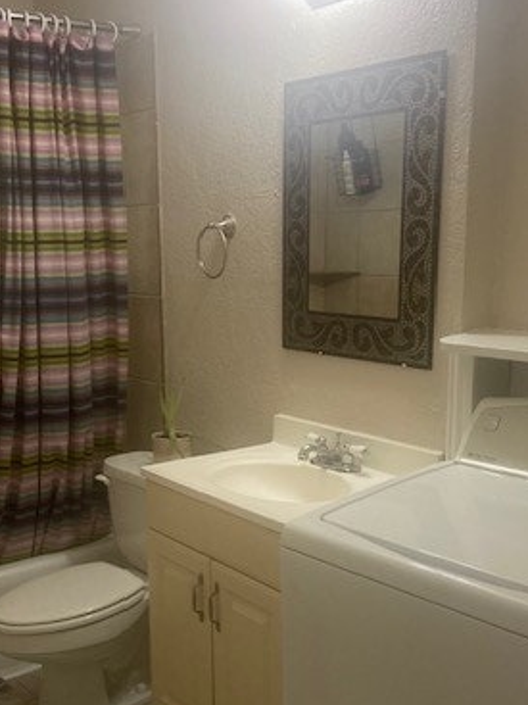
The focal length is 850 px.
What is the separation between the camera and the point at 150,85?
2826mm

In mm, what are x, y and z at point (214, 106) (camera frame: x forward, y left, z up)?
(2579, 151, 721)

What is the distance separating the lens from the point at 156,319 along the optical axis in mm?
2957

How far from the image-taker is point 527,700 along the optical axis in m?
1.18

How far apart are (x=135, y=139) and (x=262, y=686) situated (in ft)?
6.07

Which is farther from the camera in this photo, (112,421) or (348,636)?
(112,421)

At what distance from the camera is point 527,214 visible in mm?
1958

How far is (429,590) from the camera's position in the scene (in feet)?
4.25

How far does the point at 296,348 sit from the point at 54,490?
1076 mm

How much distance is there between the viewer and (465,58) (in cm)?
192

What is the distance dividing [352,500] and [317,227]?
906mm

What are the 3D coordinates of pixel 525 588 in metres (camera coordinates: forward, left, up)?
(1.22, -0.37, -0.34)

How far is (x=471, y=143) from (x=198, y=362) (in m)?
1.18

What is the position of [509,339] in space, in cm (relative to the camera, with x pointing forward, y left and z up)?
(187, -52, 3)

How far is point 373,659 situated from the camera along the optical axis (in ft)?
4.54

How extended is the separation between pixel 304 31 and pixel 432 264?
0.72 metres

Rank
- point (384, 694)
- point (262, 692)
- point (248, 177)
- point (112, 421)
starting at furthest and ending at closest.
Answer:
1. point (112, 421)
2. point (248, 177)
3. point (262, 692)
4. point (384, 694)

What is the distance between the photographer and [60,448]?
2.86m

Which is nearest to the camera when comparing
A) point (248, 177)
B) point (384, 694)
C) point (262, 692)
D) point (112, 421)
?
point (384, 694)

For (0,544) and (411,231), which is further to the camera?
(0,544)

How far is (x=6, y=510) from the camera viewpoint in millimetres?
2828

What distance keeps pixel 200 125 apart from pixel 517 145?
1038 mm
